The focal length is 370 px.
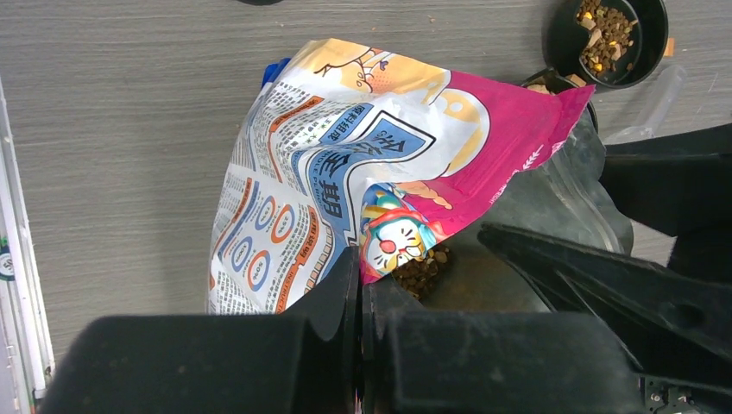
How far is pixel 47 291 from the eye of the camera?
0.398 metres

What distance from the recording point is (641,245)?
1.718 ft

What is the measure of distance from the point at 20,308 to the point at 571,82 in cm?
67.0

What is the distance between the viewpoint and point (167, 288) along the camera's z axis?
0.419 m

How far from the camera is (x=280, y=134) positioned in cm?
21.3

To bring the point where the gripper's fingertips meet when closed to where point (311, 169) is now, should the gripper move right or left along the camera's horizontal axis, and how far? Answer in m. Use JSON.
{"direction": "left", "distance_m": 0.023}

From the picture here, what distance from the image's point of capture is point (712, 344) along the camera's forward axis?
0.358 feet

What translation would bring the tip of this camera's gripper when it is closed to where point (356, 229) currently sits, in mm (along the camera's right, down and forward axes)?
(-1, -10, -7)

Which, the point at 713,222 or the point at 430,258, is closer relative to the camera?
the point at 713,222

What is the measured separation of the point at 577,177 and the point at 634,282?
0.059m

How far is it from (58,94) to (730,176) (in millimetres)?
525

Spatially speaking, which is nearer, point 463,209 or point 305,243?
point 463,209

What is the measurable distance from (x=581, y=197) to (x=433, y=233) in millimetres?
92

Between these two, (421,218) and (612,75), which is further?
(612,75)

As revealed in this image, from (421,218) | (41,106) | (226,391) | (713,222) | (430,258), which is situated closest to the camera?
(226,391)

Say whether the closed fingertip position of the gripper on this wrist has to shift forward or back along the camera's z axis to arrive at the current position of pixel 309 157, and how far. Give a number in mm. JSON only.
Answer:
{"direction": "forward", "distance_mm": 31}

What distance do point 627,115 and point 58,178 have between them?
694 mm

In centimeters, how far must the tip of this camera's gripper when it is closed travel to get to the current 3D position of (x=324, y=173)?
4.0

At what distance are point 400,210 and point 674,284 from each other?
9.2 cm

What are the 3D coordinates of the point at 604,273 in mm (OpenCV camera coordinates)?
(87, 24, 134)

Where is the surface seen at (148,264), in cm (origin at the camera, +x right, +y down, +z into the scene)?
(-24.3, 6.3, 41.3)

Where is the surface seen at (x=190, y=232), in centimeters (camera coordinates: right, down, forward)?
(-19.7, 2.8, 41.7)

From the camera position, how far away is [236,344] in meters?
0.032

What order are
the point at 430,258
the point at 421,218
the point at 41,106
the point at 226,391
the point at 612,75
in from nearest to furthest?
1. the point at 226,391
2. the point at 421,218
3. the point at 430,258
4. the point at 41,106
5. the point at 612,75

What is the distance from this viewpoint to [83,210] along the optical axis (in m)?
0.396

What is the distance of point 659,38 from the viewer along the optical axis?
17.47 inches

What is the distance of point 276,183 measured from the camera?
209 millimetres
